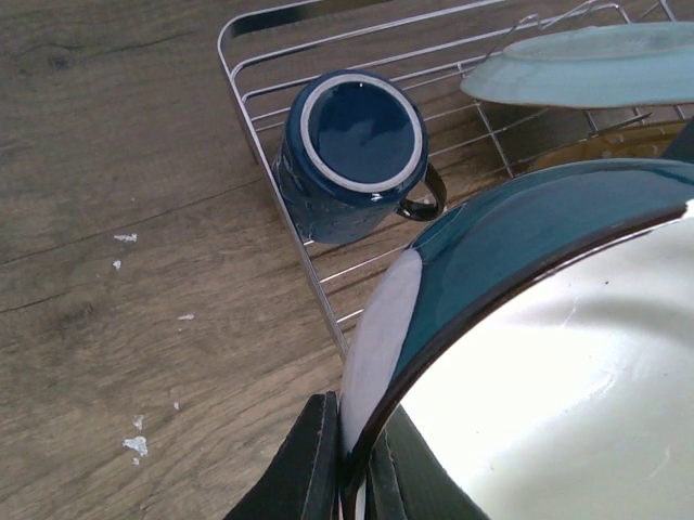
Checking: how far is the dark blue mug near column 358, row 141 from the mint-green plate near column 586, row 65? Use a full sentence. distance from the dark blue mug near column 358, row 141 to the mint-green plate near column 586, row 65 is roughly 15.1 cm
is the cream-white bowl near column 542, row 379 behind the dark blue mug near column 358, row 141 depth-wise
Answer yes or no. No.
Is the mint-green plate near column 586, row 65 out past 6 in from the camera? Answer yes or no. Yes.
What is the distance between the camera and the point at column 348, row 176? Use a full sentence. The estimated depth of the point at column 348, row 176 from the camera is 22.7 cm.
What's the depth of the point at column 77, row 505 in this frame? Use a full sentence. The z-distance from the camera to the point at column 77, row 505 is 26.0 cm.
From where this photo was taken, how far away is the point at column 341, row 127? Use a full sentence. The distance from the camera to the point at column 341, row 127 is 23.2 cm.
